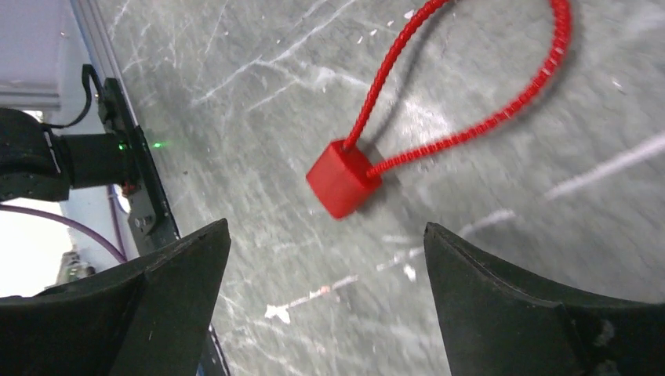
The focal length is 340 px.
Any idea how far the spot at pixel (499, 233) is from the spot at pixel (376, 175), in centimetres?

About 6.4 cm

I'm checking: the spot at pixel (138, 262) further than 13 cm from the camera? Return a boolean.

False

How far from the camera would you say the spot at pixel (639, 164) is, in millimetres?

About 113 mm

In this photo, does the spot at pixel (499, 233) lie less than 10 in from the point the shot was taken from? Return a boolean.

True

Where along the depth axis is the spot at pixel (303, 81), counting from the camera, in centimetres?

About 21.1 cm

